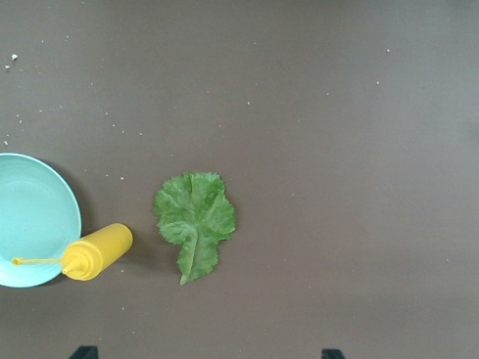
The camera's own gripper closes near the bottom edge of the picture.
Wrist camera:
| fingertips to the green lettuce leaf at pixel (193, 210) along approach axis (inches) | 15.7 |
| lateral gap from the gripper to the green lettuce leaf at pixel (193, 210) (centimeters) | left: 5.2 |
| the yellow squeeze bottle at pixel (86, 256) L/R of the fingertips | left |
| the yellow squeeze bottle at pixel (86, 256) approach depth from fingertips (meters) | 0.265 |
